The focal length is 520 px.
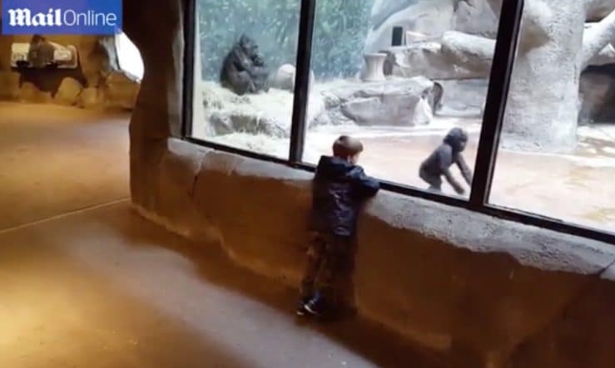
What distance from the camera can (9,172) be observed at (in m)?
4.74

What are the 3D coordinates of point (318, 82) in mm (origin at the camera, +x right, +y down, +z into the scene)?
(60, -562, 2872)

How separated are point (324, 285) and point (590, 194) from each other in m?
1.21

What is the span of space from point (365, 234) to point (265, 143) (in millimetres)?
1015

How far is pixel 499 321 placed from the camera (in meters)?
1.92

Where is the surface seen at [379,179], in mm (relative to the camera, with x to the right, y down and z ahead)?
(343, -24, 2493)

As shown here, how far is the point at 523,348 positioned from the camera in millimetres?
1863

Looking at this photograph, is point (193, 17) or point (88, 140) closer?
point (193, 17)

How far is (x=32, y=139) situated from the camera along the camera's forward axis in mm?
6197

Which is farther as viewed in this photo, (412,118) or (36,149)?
(36,149)

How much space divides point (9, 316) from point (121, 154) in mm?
3596

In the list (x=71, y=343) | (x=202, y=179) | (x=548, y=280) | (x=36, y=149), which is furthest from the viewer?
(x=36, y=149)

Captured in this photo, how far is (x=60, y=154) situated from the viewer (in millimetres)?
5524

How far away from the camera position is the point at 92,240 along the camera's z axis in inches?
130

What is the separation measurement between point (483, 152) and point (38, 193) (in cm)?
358

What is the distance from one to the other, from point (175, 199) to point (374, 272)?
5.19 ft

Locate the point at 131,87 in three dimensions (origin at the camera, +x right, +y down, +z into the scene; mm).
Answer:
(-3102, -1706, 9164)

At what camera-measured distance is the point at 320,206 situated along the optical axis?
2.38 metres

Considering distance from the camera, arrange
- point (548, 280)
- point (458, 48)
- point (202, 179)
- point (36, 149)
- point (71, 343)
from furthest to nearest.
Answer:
point (36, 149), point (202, 179), point (458, 48), point (71, 343), point (548, 280)

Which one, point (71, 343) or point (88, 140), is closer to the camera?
point (71, 343)

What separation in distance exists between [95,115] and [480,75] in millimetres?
7634

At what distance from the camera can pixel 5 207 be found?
3839mm

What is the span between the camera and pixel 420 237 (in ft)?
7.03
